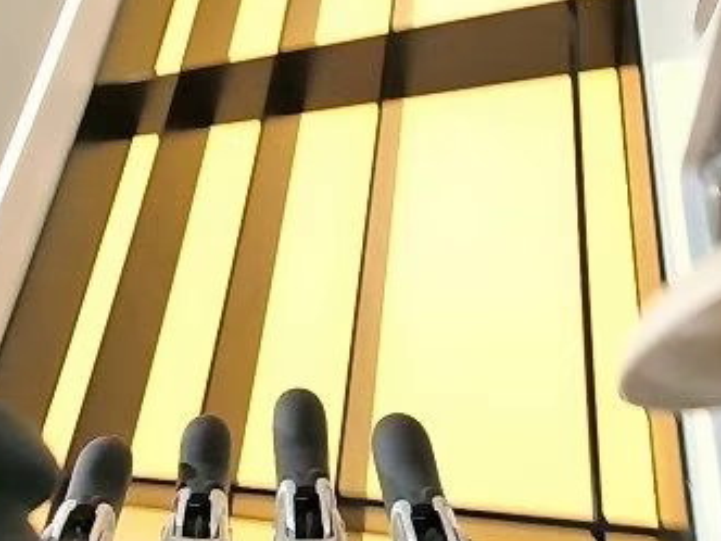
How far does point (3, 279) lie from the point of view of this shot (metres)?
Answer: 0.864
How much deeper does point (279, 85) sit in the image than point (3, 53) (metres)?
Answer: 0.157
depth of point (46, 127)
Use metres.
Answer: 0.964
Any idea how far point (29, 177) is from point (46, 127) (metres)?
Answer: 0.089
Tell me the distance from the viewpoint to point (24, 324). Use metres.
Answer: 0.886
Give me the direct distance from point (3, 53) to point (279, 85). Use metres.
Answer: 0.394
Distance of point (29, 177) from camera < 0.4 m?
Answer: no
